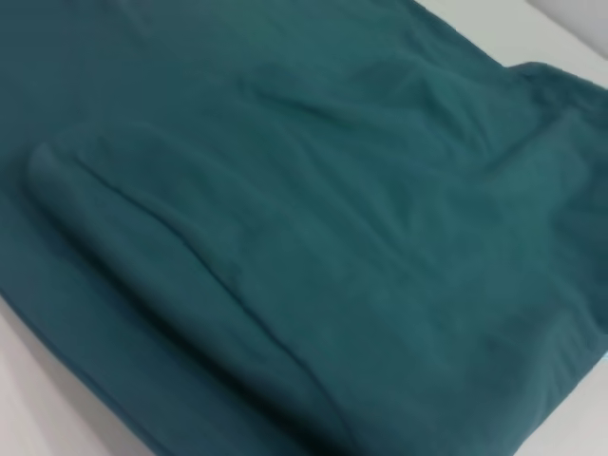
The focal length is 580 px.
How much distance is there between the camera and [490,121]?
0.502m

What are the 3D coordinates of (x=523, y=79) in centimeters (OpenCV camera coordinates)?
(22.9, -15.5, 59.2)

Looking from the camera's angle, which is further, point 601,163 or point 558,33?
point 558,33

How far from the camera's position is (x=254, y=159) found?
35.7 centimetres

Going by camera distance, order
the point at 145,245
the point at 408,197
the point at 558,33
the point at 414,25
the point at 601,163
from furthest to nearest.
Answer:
the point at 558,33, the point at 414,25, the point at 601,163, the point at 408,197, the point at 145,245

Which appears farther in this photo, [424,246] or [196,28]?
[196,28]

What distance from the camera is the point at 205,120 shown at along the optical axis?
0.366m

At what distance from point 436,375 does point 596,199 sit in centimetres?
26.6

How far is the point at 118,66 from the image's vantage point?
0.372 m

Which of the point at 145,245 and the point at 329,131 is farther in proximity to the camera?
the point at 329,131

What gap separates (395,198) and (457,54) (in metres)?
0.259

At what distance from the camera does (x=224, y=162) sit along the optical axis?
1.129 feet

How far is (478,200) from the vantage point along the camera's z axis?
0.414 meters

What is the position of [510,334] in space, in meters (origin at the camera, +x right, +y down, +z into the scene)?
(0.120, 0.058, 0.328)

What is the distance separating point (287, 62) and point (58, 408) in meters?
0.316

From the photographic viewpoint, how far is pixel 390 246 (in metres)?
0.346

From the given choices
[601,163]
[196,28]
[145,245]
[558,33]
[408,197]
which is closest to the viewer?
[145,245]

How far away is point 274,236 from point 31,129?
0.139m

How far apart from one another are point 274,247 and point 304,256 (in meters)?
0.018

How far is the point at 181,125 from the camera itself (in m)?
0.353

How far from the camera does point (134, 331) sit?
24.7 centimetres

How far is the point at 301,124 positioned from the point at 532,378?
21.5cm

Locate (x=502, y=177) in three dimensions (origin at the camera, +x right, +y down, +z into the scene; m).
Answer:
(0.157, -0.042, 0.448)
